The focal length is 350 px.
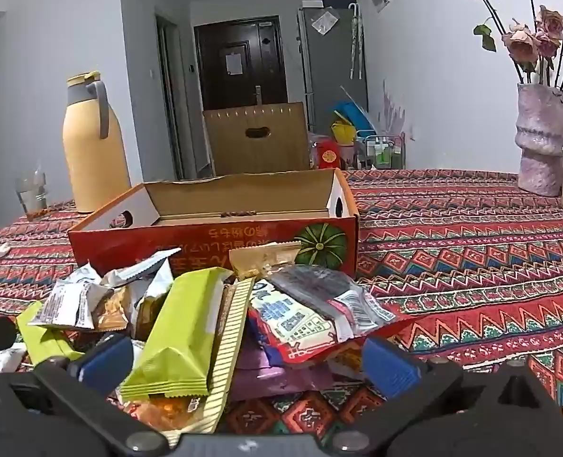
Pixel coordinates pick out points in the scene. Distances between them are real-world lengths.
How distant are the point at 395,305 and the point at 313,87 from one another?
116.09 inches

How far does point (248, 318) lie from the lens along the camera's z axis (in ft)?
0.761

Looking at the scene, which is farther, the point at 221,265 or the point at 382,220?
the point at 382,220

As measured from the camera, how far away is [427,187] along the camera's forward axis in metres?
0.662

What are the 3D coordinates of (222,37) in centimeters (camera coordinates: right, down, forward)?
(-75.8, -265.1, 431.5)

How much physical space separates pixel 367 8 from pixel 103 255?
286.4 centimetres

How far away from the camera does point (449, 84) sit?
130.1 cm

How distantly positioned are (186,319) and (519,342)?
10.26 inches

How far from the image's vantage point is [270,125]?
4.267 ft

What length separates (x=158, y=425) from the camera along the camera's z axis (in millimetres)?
168

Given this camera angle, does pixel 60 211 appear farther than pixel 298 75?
No

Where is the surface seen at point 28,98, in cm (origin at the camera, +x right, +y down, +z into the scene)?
(-228.9, -127.1, 248.0)

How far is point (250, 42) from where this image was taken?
4346 mm

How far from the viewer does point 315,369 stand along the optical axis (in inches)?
7.66

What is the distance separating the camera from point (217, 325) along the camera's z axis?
216 millimetres

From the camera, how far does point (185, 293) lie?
0.802 ft

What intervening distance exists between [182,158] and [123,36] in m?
1.682

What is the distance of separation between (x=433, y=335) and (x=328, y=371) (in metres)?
0.112

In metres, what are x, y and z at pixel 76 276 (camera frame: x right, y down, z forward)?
(-0.214, 0.048, 0.322)

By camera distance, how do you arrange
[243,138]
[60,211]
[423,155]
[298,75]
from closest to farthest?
[60,211] < [243,138] < [423,155] < [298,75]

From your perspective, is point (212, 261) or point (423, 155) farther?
point (423, 155)

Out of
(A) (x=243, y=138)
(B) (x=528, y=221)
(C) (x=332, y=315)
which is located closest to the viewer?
(C) (x=332, y=315)

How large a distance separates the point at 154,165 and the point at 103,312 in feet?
9.964
